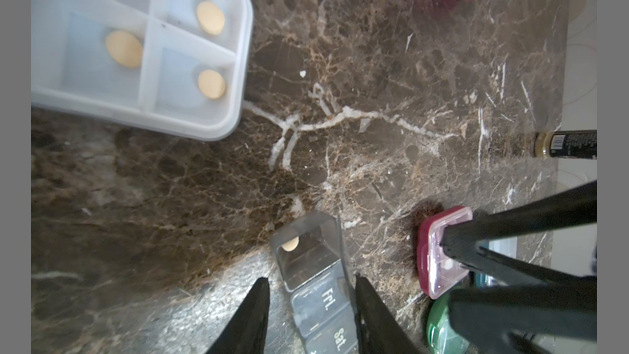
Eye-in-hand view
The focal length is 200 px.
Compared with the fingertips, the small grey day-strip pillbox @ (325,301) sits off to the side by 8 mm to the right.
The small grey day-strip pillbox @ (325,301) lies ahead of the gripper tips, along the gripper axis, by 8 mm.
